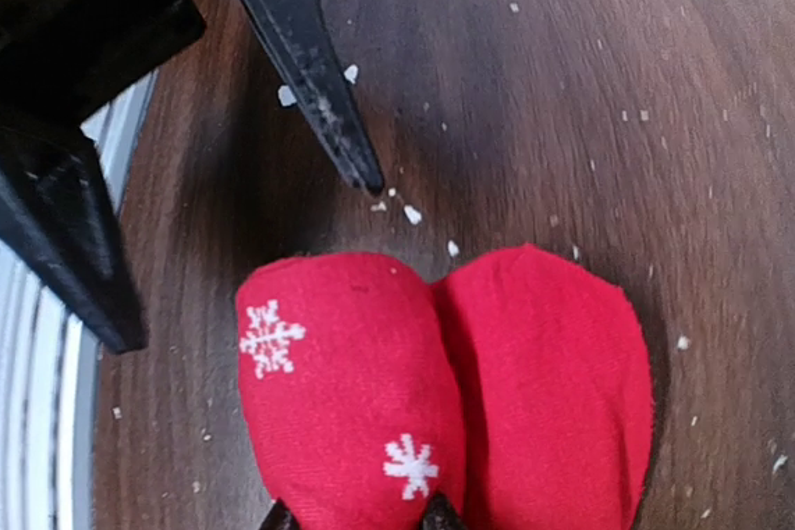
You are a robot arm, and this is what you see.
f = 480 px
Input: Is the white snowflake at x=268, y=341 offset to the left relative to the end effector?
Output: Yes.
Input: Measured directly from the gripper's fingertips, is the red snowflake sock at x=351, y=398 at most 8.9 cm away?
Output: Yes.
